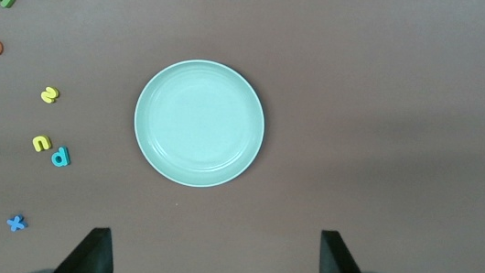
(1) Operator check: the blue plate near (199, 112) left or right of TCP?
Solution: Left.
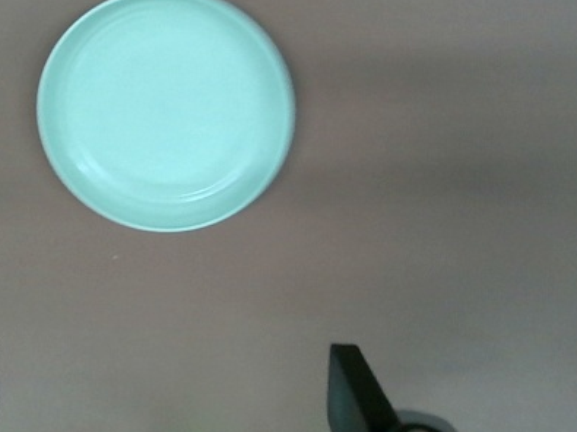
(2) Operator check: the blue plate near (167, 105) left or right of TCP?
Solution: Left.
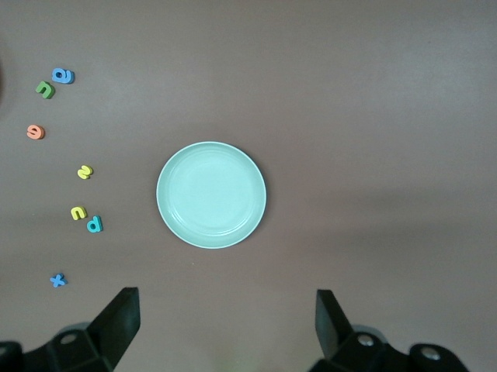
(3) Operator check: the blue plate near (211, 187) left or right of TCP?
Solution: Left.
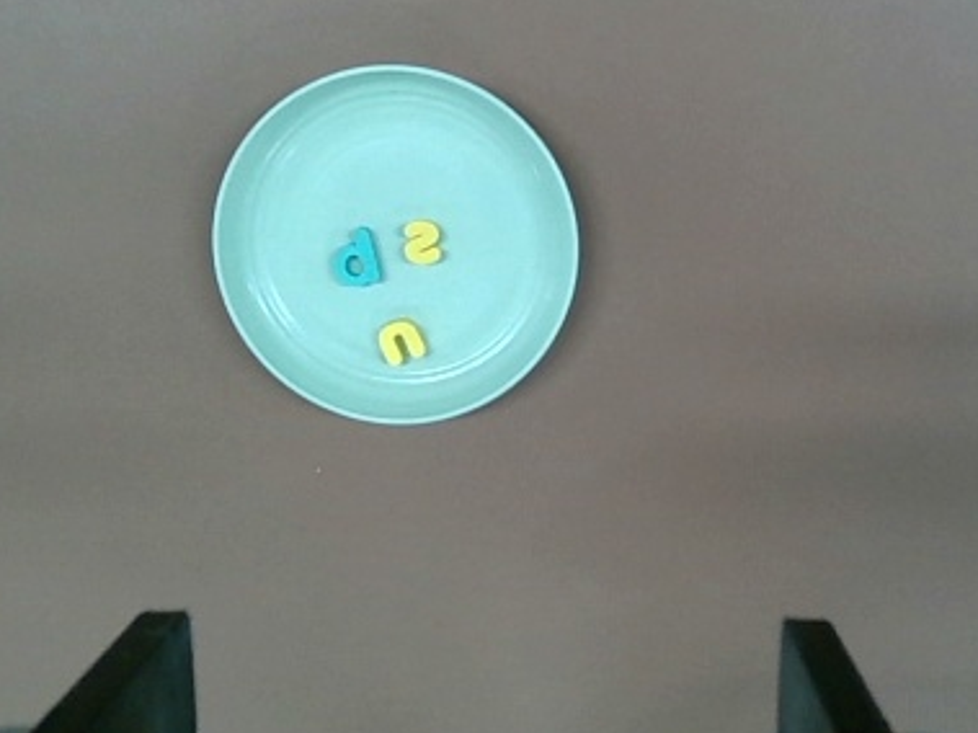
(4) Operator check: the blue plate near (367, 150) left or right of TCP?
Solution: Left.
